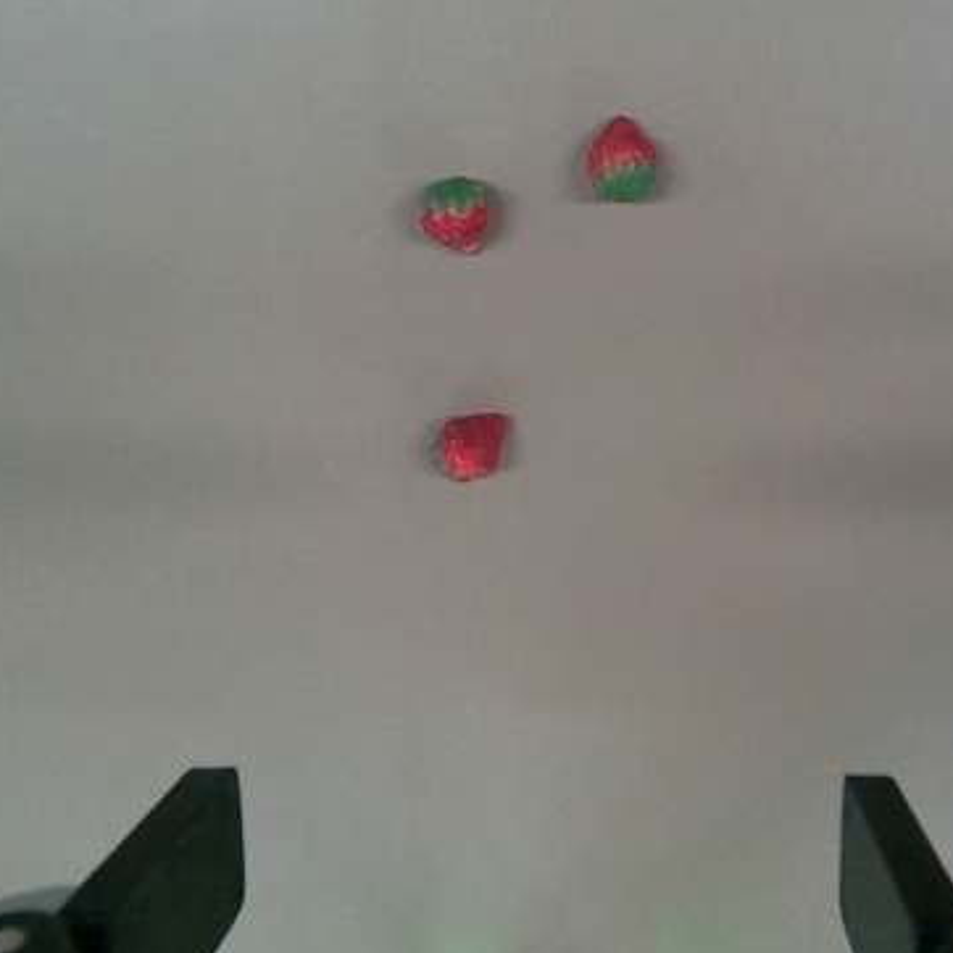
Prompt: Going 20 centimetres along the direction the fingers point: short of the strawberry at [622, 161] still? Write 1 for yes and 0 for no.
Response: 1

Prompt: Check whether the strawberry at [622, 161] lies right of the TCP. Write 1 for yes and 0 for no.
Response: 1

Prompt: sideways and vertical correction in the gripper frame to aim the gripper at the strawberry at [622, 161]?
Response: 1.5 centimetres right, then 14.1 centimetres up

